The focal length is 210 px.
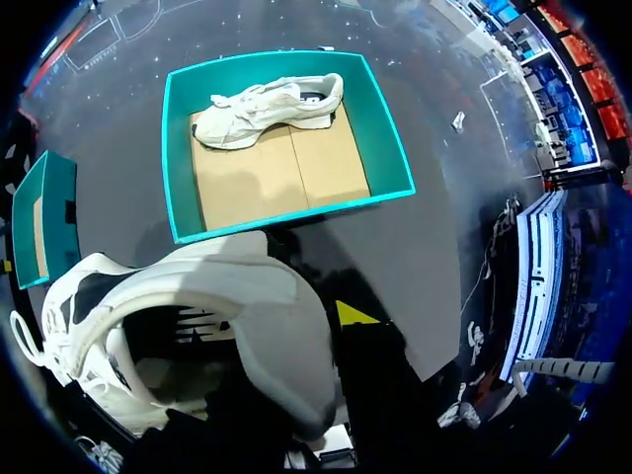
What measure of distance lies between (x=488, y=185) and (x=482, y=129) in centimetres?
78.0

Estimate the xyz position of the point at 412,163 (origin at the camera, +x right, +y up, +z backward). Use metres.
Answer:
(0.241, 0.167, -0.496)

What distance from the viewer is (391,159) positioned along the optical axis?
34.9cm

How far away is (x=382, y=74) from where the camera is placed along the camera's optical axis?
490 mm

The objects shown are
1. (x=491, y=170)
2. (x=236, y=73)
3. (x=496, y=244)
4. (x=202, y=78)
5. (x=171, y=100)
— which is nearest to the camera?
(x=171, y=100)

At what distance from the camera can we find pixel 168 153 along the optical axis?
226mm

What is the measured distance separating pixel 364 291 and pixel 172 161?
44.5 centimetres

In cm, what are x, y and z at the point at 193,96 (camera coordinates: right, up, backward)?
(-24.8, 25.5, -29.3)

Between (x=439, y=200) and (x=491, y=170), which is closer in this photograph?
(x=439, y=200)

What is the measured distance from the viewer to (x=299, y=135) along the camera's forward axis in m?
0.408

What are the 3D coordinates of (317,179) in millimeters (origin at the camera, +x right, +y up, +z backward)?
(-6, 96, -415)

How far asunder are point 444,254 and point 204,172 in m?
0.629

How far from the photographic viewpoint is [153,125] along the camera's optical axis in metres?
0.322

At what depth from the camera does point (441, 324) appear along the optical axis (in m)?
0.515

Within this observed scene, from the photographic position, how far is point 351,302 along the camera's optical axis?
1.423 feet

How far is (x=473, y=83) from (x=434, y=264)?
132.43 inches

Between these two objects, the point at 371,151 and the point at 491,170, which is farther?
the point at 491,170

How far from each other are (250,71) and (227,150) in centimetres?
16.4

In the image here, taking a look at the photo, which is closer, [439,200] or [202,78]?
[202,78]

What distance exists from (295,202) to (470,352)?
2.647 meters

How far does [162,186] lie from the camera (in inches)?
13.12

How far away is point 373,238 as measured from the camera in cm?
45.2

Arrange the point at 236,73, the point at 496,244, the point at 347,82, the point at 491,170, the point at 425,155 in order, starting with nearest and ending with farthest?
the point at 236,73
the point at 347,82
the point at 425,155
the point at 496,244
the point at 491,170
